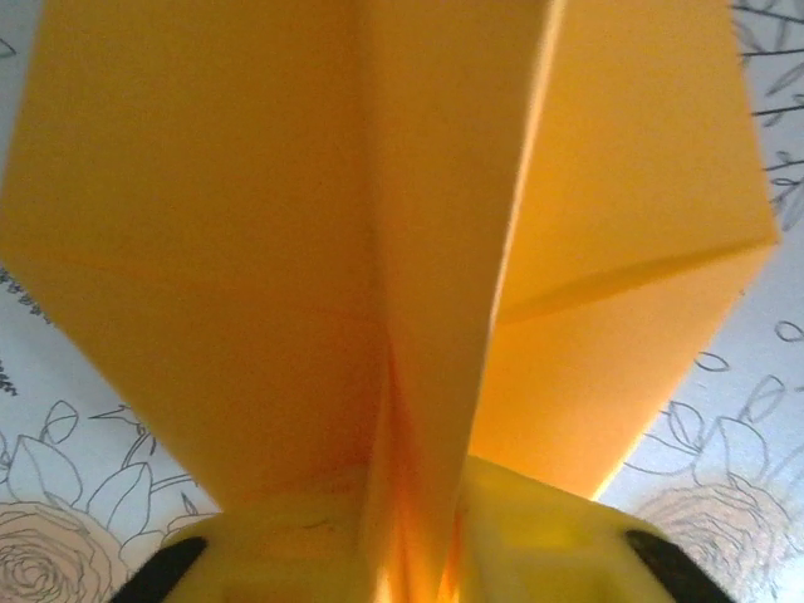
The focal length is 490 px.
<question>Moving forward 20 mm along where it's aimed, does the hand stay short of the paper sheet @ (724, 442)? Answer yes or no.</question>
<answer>No.</answer>
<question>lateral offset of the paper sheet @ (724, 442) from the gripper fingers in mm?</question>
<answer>Right by 64 mm.</answer>
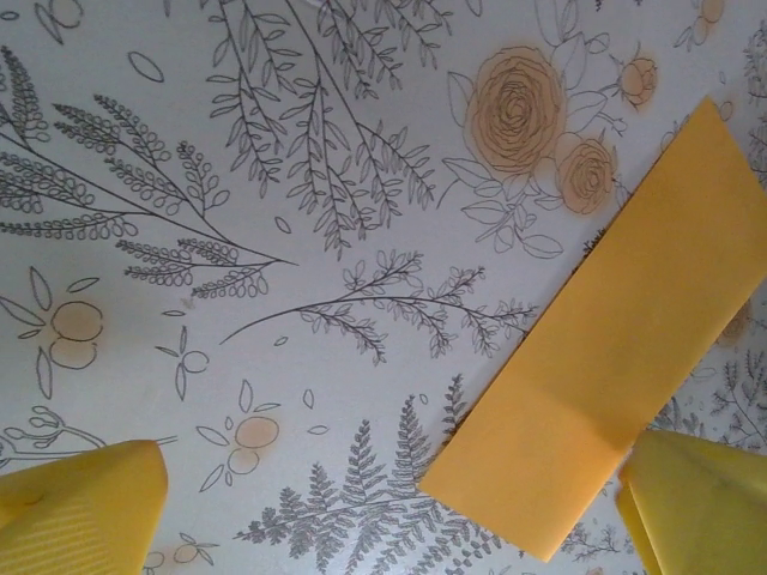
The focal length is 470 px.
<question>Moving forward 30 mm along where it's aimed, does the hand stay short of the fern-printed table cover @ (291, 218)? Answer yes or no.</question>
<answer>Yes.</answer>
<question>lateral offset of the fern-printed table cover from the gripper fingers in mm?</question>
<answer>Left by 28 mm.</answer>
